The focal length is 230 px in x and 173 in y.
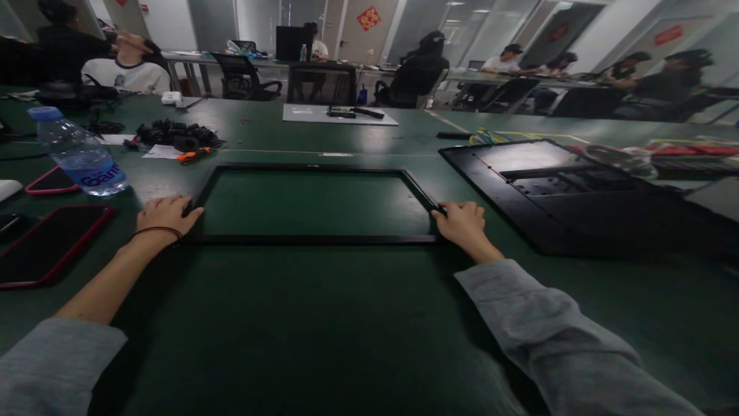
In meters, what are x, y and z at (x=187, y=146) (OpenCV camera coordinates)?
(-0.456, -0.205, 0.470)

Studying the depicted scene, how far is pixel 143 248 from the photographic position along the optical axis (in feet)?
0.747

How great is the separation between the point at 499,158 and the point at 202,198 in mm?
792

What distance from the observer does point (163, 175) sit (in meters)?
0.410

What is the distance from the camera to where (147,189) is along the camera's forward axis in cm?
37.0

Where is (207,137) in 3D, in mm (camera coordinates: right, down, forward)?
(-454, -263, 537)

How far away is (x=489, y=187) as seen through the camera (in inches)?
25.64

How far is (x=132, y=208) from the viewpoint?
1.105 ft

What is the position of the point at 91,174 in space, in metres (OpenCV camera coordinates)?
(-0.470, -0.071, 0.277)

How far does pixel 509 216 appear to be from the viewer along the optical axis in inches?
22.05

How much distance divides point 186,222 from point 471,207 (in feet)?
1.602

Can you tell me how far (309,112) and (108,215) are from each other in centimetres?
86.7

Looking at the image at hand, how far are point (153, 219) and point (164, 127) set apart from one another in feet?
1.549

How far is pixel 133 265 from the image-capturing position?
215 mm

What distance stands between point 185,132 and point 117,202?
0.344 metres

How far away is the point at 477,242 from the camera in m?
0.400

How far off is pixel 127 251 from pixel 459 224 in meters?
0.462

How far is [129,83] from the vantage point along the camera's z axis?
1.017 metres
